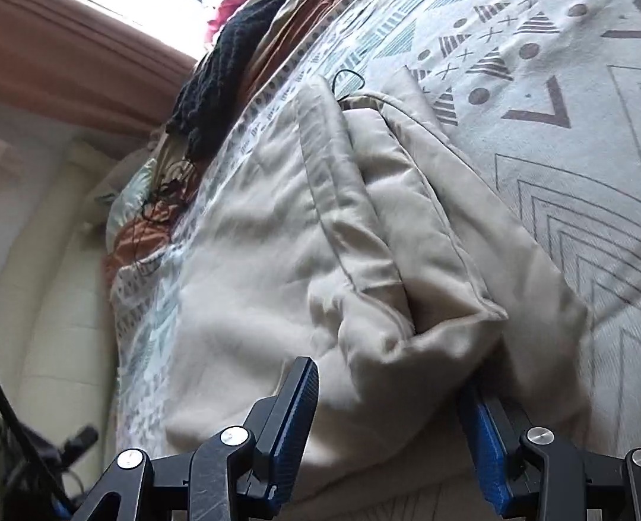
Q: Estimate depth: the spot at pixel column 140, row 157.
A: ~152.6cm
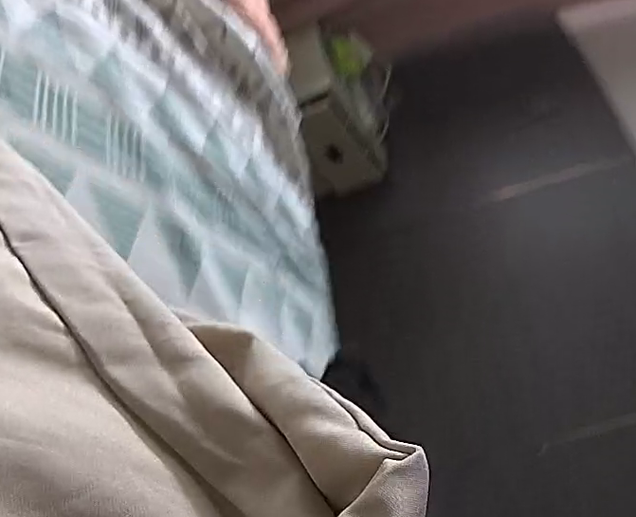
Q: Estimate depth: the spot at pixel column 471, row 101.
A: ~177.0cm
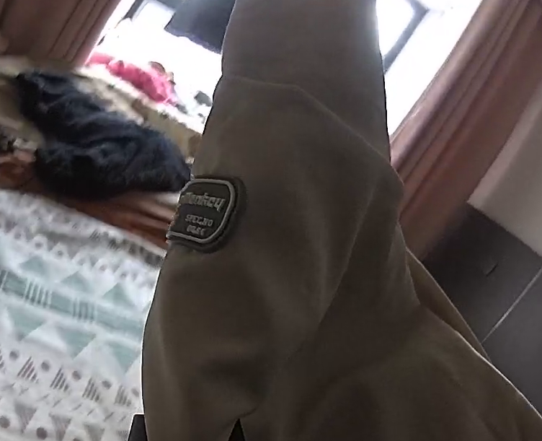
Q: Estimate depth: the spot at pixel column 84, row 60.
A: ~152.4cm
